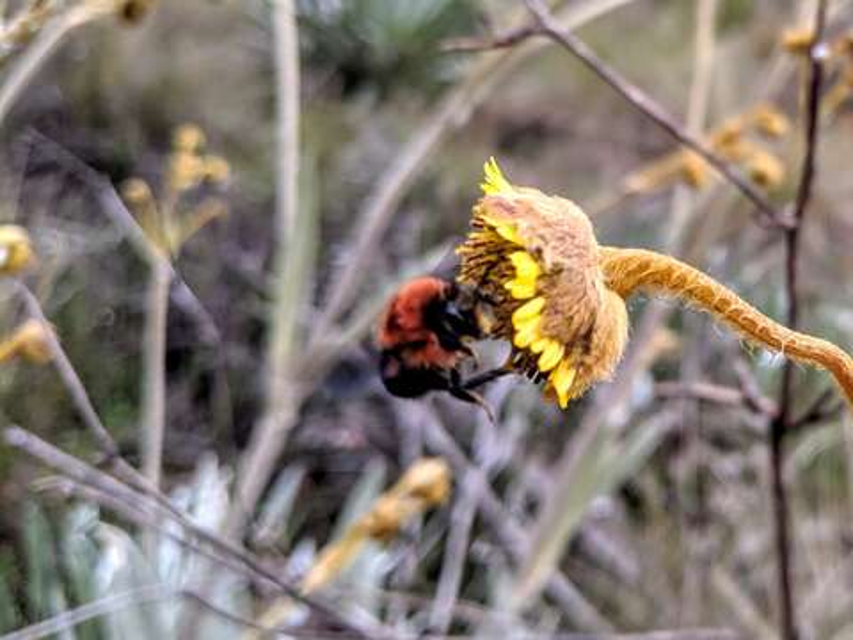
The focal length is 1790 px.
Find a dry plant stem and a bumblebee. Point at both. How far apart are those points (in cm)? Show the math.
Dry plant stem: at (91, 413), depth ≈ 35.5 cm
Bumblebee: at (430, 340), depth ≈ 33.5 cm
Difference across the image ≈ 6.9 cm
Depth difference = 35.5 - 33.5 = 2.0 cm
Straight-line distance = sqrt(difference across the image^2 + depth difference^2) = sqrt(6.9^2 + 2.0^2) = 7.2 cm
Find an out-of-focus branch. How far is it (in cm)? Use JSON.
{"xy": [155, 370], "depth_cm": 46.3}
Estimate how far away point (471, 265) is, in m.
0.274
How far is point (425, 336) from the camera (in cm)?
33.5
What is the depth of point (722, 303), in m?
0.255
